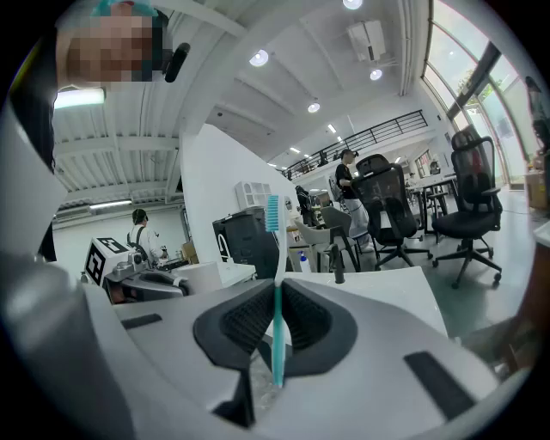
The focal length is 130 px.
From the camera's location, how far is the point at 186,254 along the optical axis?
2.192 meters

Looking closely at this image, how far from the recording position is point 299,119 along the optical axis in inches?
214.63

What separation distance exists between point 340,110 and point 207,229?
7.112m

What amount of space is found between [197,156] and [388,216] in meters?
2.408

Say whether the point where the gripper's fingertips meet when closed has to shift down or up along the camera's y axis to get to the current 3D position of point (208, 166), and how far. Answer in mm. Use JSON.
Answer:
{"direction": "up", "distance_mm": 1150}

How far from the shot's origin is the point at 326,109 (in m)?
4.738

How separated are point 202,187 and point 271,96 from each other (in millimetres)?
4854

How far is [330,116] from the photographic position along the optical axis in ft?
16.635

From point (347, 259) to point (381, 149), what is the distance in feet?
16.818

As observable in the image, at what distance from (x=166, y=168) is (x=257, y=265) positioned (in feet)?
9.882

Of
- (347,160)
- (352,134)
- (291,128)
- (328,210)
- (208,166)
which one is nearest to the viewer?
(328,210)

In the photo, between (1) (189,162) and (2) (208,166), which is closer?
(1) (189,162)

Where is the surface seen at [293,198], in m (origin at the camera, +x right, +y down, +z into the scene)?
(0.557, -0.689, 4.798)

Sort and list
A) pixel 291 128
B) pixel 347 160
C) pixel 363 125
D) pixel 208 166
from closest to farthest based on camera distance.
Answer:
pixel 347 160 < pixel 208 166 < pixel 363 125 < pixel 291 128

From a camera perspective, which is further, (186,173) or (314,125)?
(314,125)

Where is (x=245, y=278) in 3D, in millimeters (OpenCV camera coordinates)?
(-264, 489, 959)

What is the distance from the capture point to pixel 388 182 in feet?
2.849

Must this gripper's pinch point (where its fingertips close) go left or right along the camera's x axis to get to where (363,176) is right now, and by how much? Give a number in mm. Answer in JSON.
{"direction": "right", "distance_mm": 754}

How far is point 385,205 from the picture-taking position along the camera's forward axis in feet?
3.177

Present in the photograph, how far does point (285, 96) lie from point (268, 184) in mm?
3903

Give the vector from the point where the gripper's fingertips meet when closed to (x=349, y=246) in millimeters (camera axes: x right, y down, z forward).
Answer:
(632, 202, 946)

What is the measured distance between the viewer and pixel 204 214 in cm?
160.5

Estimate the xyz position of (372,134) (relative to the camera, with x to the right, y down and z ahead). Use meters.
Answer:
(3.897, -3.443, 4.149)

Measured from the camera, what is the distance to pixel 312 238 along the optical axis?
1.161 m

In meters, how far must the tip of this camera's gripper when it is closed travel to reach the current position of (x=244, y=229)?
1.471

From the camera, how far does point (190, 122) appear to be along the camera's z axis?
1313mm

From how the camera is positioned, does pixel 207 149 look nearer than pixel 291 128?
Yes
